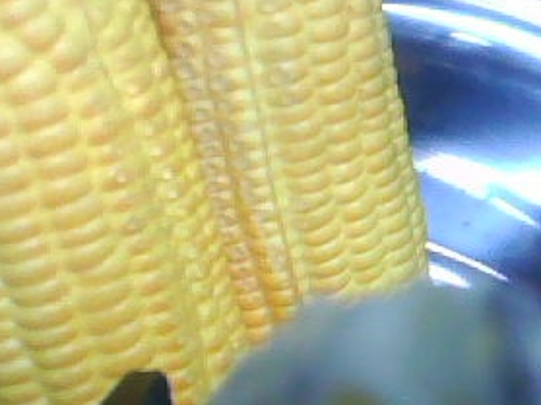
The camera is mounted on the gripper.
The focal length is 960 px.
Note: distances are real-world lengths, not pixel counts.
The vector from the spot at 117,241 to the spot at 458,330 has a length of 8.9 centimetres.
From the viewpoint of this photo, the spot at 117,241 is 14.8 centimetres away.
Along the camera's viewing axis, the spot at 334,45 is 17.0 centimetres out.
